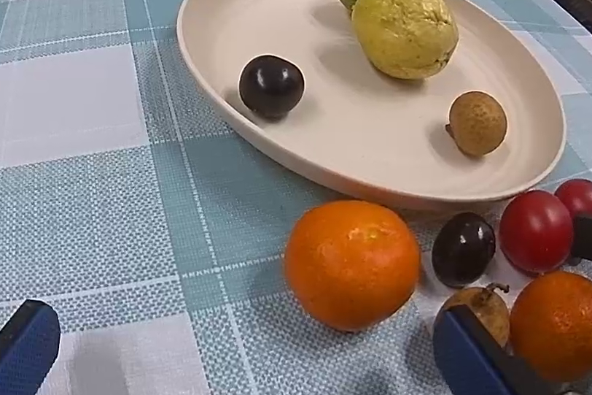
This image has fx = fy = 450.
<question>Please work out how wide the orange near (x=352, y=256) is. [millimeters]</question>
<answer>Somewhere near 38 mm.</answer>
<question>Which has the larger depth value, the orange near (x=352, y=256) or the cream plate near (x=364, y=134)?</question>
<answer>It's the cream plate.</answer>
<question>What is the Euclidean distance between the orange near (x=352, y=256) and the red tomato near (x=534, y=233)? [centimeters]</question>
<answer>approx 8.0 cm</answer>
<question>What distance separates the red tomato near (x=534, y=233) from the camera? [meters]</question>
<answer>About 0.139 m from the camera.</answer>
